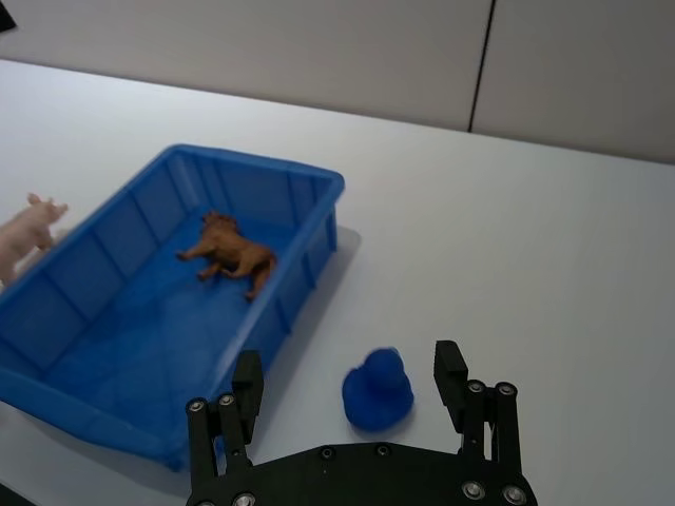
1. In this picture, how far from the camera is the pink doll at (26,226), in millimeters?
369
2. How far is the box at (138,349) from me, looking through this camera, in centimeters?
32.3
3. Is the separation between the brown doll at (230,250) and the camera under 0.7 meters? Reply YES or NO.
YES
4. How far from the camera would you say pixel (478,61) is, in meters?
0.456
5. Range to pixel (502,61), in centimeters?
44.6
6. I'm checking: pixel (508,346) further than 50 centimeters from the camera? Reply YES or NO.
NO
